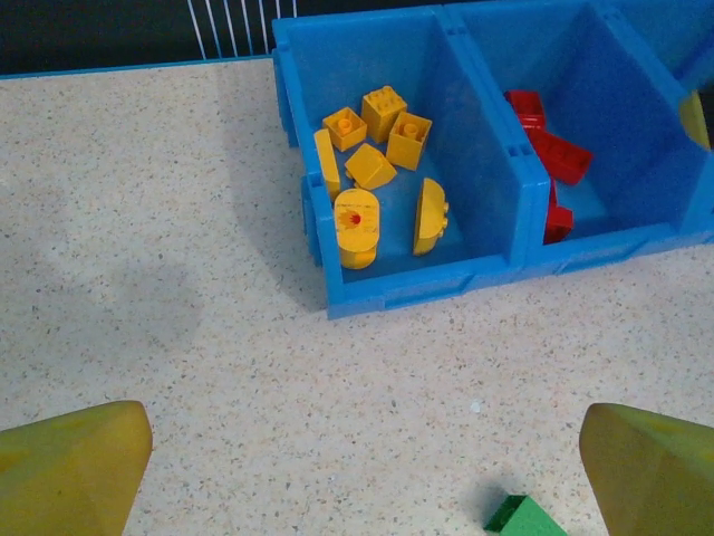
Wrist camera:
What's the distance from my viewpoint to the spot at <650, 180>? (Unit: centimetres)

37.0

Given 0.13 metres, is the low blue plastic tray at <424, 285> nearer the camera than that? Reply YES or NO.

NO

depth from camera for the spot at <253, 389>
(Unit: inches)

13.0

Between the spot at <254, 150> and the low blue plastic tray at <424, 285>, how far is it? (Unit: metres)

0.233

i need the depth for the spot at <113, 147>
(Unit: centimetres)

42.9

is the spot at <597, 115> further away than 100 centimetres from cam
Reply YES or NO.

NO

